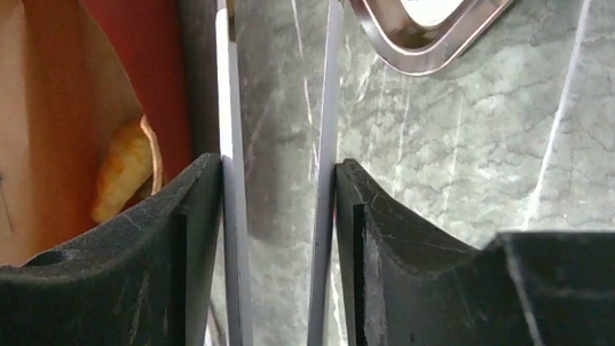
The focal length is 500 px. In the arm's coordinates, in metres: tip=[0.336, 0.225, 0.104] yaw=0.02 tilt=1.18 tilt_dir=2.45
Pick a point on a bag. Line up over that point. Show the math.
Bag: at (36, 28)
Going straight down, the gripper lands at: (500, 131)
Gap right in the image ≈ -0.337 m
Gap up in the image ≈ 0.029 m
Image right, in the arm's axes = (cos(yaw), sin(yaw)) = (cos(0.02), sin(0.02)) = (1.000, 0.020)
Image up, in the arm's axes = (-sin(yaw), cos(yaw)) = (-0.020, 1.000)
Move = gap right · image right + gap up · image up = -0.337 · (1.000, 0.020) + 0.029 · (-0.020, 1.000) = (-0.338, 0.022) m
New position = tip + move = (0.336, 0.225) + (-0.338, 0.022) = (-0.002, 0.247) m
Length of the move = √((-0.338)² + 0.022²) = 0.339 m
Lined up to begin with (within 0.02 m)? 0.339 ≥ 0.02, so no
